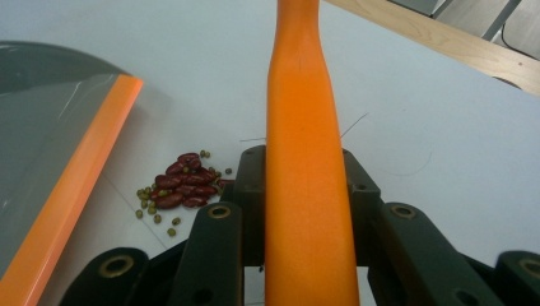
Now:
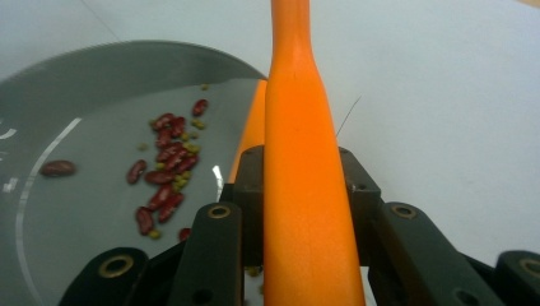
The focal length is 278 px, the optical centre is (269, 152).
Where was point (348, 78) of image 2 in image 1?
[219, 98]
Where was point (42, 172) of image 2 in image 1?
out of view
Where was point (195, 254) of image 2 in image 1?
on the gripper
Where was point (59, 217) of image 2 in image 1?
out of view
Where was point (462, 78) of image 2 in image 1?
hidden
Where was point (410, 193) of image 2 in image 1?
hidden
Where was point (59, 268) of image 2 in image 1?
out of view
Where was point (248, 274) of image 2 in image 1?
hidden
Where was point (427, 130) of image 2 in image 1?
hidden
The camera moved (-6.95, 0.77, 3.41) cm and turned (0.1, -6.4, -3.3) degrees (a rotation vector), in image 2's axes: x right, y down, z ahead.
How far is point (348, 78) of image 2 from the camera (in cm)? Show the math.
In image 1: (219, 98)
Lens distortion: small
With the camera's turn undone = (219, 98) rotated by (-0.1, 6.4, 3.3) degrees = (254, 97)
Shift in x = 254 - 348 = -94 px
Pixels from centre = 254 - 269 = -15 px
Depth = (focal length · move right - pixels from centre · move ahead) / shift = (278 · (-6.95) - (-15) · 3.41) / (-94) = (-1932.1 - (-51.15)) / (-94) = -1880.95 / (-94) = 20.0 cm
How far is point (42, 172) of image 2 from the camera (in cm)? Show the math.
In image 1: out of view, so can't triangulate
Depth by eye ≈ 15.9 cm
